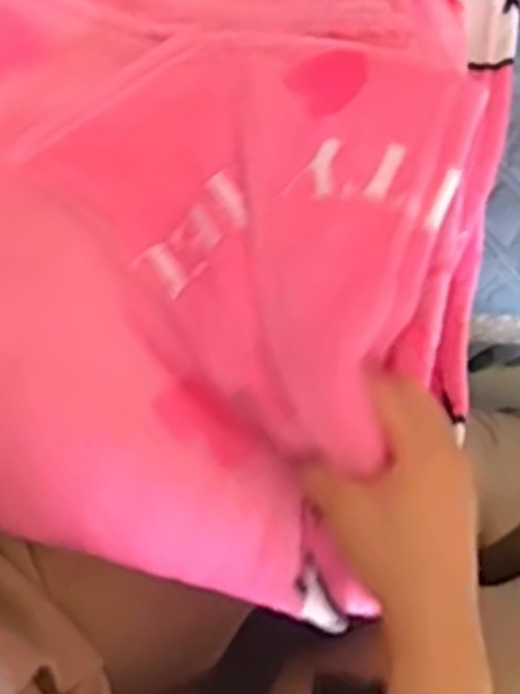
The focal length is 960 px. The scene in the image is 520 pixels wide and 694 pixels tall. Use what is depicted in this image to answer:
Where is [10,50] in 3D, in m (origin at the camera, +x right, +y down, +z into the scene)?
(-0.154, -0.181, 0.562)

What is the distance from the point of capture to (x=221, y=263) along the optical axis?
21.05 inches

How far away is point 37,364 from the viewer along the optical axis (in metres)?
0.534

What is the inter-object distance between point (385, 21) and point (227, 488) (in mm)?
338

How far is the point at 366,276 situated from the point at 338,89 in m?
0.147

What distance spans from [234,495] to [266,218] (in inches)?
5.80

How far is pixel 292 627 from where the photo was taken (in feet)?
1.860

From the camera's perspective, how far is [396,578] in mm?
465

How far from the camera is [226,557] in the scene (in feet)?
1.761

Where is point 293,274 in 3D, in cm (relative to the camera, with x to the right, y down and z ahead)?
(1.7, -3.9, 50.9)

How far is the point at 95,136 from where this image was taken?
58.0 cm

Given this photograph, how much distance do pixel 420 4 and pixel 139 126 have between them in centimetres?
24.6

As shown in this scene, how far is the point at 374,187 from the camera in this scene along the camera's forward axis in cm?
52.6

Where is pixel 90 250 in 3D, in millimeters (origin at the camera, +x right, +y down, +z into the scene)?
(-101, -57, 565)

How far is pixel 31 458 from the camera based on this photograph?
0.522m

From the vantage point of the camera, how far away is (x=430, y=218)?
0.529m

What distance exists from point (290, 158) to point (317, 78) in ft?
0.243
